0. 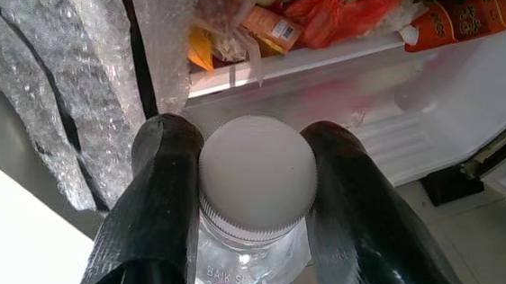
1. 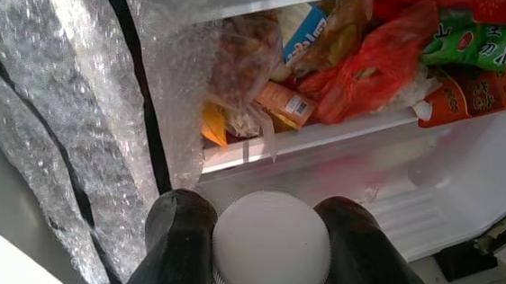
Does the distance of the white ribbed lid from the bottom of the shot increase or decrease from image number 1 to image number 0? Increase.
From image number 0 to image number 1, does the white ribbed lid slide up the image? No.
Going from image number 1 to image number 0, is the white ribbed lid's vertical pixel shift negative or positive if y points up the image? Positive.
